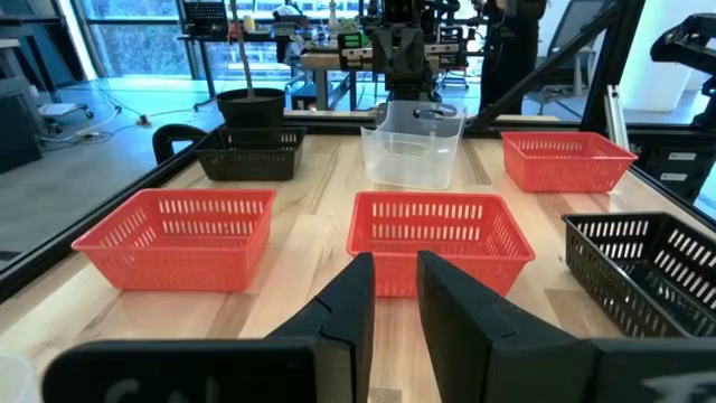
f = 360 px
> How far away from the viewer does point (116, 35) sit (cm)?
Maybe 420.2 cm.
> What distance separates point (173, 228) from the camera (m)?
0.409 m, roughly.
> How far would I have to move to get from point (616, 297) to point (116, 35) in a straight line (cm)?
My estimate is 538.9 cm.
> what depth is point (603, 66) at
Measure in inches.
It's 25.5 in away.
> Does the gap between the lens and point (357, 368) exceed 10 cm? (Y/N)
N
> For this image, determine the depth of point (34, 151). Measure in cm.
It's about 282.8 cm away.
